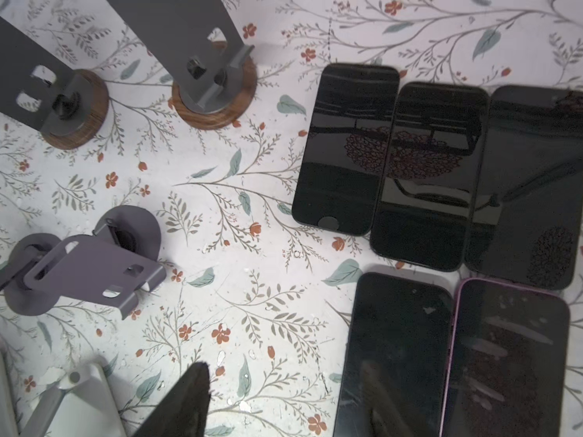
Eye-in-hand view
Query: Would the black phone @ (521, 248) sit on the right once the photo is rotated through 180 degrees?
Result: No
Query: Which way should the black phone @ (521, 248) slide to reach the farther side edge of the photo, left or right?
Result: Left
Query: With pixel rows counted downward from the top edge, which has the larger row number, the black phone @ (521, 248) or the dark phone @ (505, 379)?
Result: The dark phone
